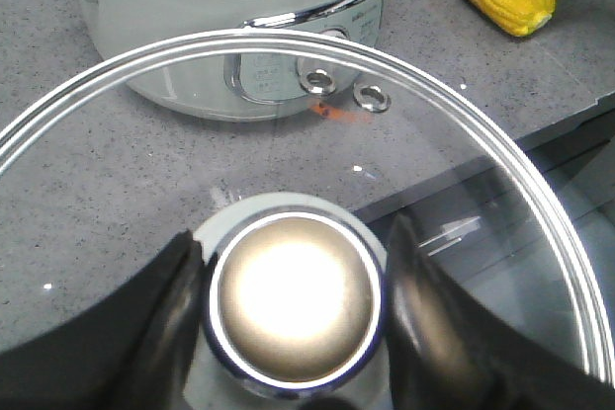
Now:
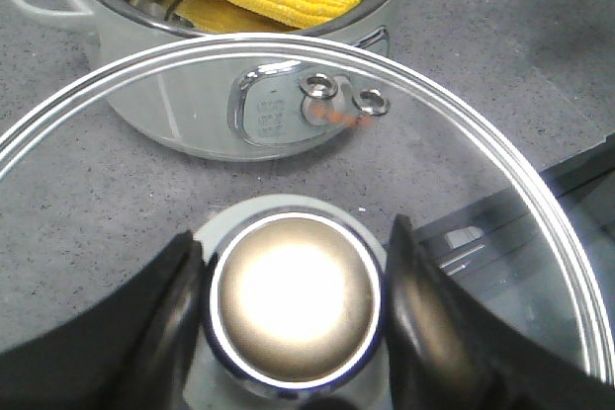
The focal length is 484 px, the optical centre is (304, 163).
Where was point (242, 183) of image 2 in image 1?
[240, 144]
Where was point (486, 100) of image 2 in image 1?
[481, 65]
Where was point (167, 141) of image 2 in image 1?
[165, 101]
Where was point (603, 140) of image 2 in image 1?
[595, 103]
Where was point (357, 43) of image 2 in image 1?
[351, 1]
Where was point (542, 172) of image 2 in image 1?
[534, 133]
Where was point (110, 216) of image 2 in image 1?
[110, 175]
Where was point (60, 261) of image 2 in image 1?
[63, 216]
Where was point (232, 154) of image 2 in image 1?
[230, 113]
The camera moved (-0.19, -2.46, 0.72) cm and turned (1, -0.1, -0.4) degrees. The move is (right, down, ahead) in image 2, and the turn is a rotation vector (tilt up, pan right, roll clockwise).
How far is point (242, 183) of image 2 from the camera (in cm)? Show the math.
In image 1: (240, 144)
Lens distortion: small
Without the rotation = (240, 144) rotated by (-1, 0.1, 0.4) degrees = (241, 152)
Parallax in y = 152 − 183 = -31 px
Pixels from centre = 152 − 163 = -11 px
Depth = (focal length × move down − pixels from centre × move ahead) / parallax = (484 × (-2.46) − (-11) × 0.72) / (-31) = (-1190.64 − (-7.92)) / (-31) = -1182.72 / (-31) = 38.2 cm
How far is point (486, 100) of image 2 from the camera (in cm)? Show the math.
In image 1: (481, 65)
Lens distortion: small
Without the rotation = (481, 65) rotated by (-1, 0.1, 0.4) degrees = (482, 75)
Parallax in y = 75 − 100 = -25 px
Pixels from centre = 75 − 163 = -88 px
Depth = (focal length × move down − pixels from centre × move ahead) / parallax = (484 × (-2.46) − (-88) × 0.72) / (-25) = (-1190.64 − (-63.36)) / (-25) = -1127.28 / (-25) = 45.1 cm
